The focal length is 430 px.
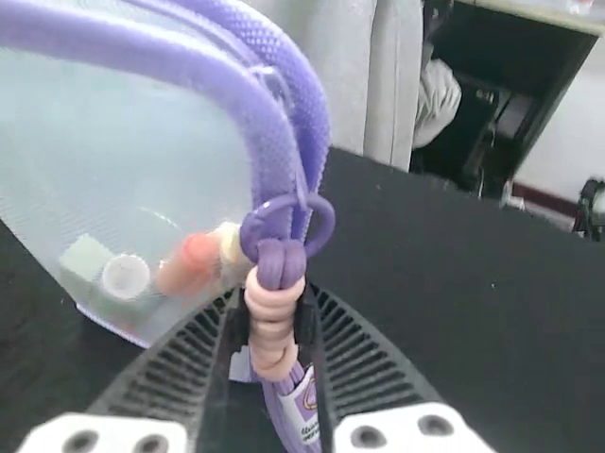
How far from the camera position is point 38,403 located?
0.216m

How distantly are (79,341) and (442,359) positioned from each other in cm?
20.7

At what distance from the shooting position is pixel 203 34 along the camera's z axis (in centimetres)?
9.1

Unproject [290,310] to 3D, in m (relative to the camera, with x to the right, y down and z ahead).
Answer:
(-0.002, 0.025, 0.120)

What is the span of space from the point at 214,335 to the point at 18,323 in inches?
7.81

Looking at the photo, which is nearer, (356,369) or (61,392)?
(356,369)

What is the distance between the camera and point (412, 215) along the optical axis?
0.332m

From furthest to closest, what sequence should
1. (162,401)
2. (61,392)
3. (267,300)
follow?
(61,392) → (267,300) → (162,401)

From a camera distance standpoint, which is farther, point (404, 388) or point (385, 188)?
point (385, 188)

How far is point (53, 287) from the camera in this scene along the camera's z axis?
0.861ft

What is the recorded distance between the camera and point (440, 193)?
35.3cm

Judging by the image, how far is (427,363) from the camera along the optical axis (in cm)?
24.9

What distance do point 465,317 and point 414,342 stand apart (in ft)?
0.133

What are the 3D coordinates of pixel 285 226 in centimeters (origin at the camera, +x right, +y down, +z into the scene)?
(-0.3, 0.1, 11.3)

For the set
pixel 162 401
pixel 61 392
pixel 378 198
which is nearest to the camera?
pixel 162 401

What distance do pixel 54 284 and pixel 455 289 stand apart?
25.5 cm

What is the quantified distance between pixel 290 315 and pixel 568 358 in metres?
0.223

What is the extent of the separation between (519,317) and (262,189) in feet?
0.776

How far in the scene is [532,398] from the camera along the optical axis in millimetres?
240

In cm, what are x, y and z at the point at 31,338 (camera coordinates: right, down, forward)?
(-14.7, 6.5, 23.8)

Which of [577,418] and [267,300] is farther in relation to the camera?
[577,418]

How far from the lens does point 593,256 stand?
318 mm

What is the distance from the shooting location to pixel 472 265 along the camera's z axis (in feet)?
0.994
